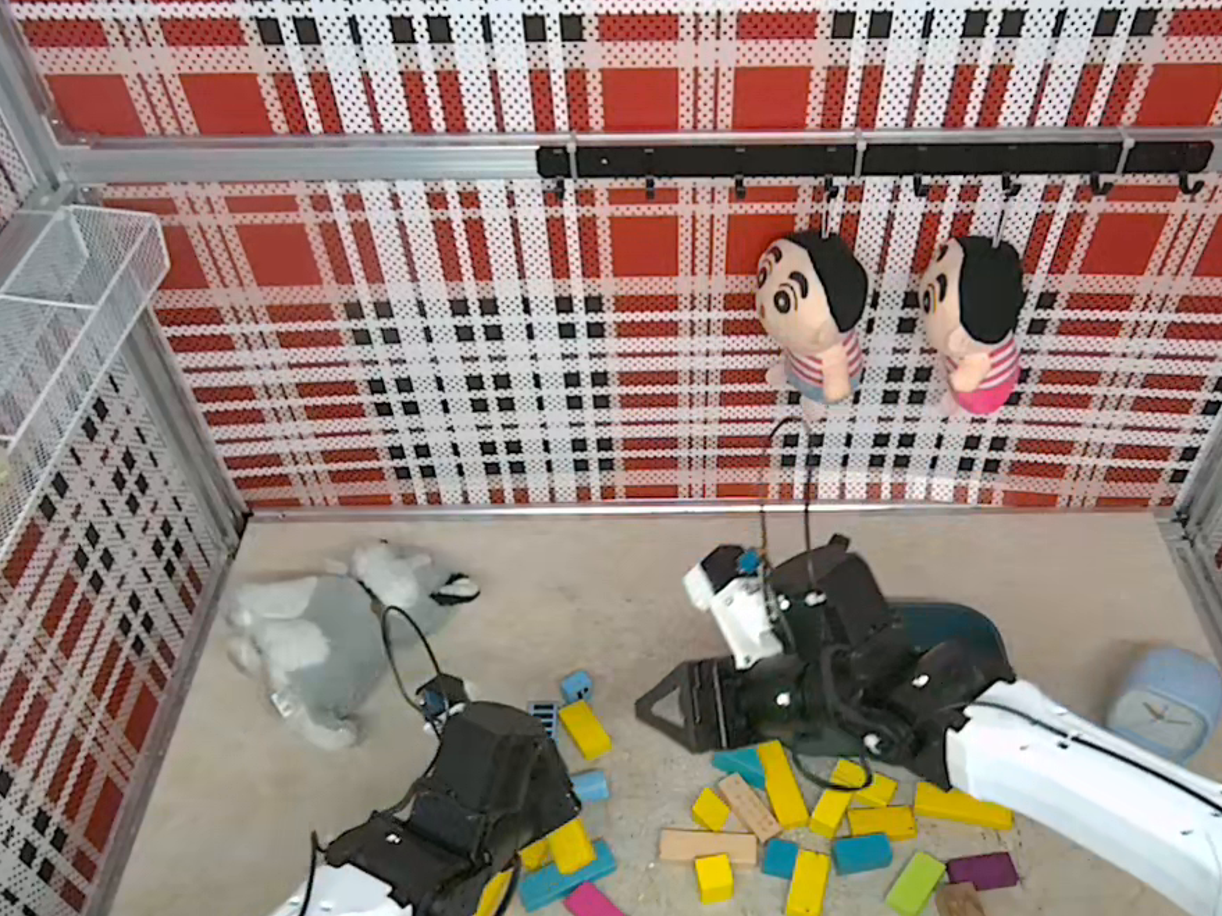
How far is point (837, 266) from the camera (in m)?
0.95
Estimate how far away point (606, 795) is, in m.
0.98
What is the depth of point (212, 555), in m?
1.25
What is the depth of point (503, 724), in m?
0.67
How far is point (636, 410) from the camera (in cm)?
118.7
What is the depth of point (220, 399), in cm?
114.7
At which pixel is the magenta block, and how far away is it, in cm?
(595, 909), 91.8 cm
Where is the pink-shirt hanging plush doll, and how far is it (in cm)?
(975, 284), 95.6 cm
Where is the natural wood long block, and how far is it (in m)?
(669, 843), 0.952 m
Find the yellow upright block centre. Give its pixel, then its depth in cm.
(809, 884), 92.6 cm
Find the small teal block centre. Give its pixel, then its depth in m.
(851, 854), 0.944 m
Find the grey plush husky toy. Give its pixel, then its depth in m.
(319, 644), 0.990 m
